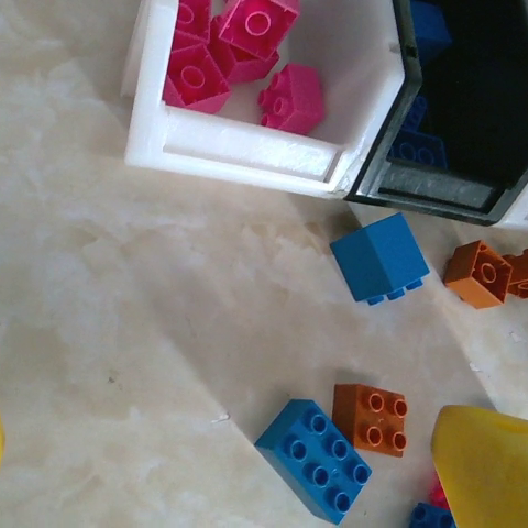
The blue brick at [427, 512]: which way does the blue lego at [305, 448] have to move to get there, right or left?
right
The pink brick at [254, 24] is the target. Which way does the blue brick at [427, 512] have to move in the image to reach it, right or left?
left
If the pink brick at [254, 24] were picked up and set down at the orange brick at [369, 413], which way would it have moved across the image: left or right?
right
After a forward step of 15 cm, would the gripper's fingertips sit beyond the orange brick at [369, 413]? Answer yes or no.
yes
